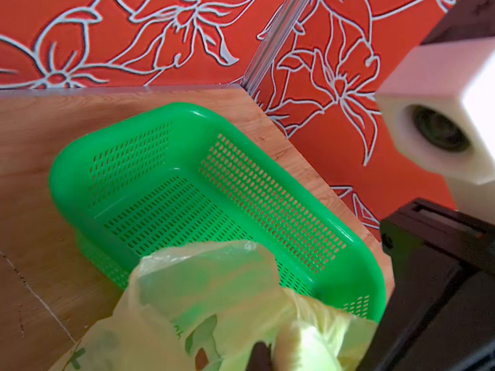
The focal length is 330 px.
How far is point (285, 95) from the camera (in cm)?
82.6
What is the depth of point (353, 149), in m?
0.76
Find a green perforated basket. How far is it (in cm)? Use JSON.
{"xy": [165, 180], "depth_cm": 46.8}
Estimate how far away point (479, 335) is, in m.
0.10
